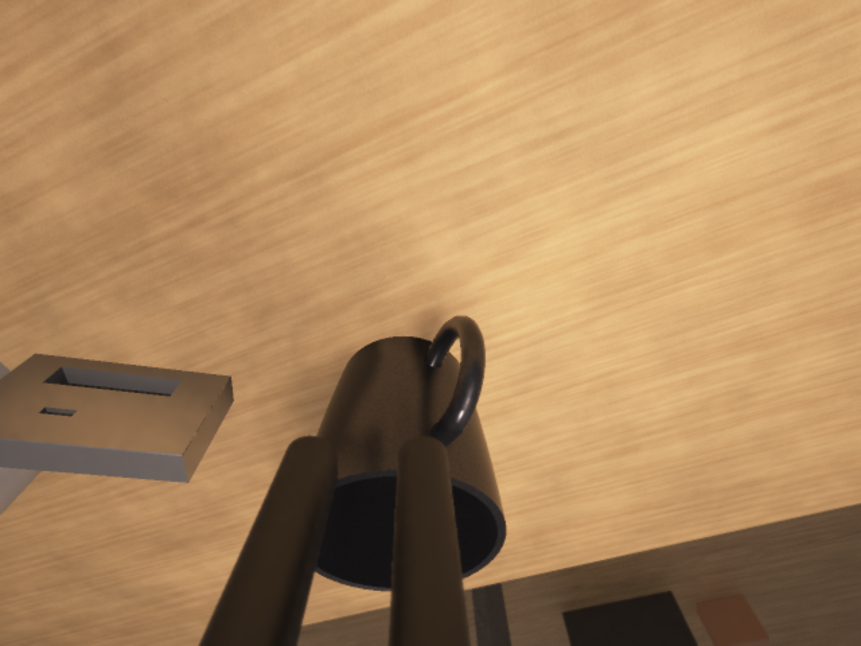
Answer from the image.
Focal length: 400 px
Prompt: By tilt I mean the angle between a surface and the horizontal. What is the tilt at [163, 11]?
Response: 0 deg

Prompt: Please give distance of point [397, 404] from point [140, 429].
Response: 0.13 m

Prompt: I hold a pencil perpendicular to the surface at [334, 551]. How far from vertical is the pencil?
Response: 89 deg

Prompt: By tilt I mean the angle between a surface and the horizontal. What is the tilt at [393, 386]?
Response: 85 deg

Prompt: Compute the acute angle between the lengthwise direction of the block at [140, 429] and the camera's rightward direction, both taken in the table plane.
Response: 10 deg

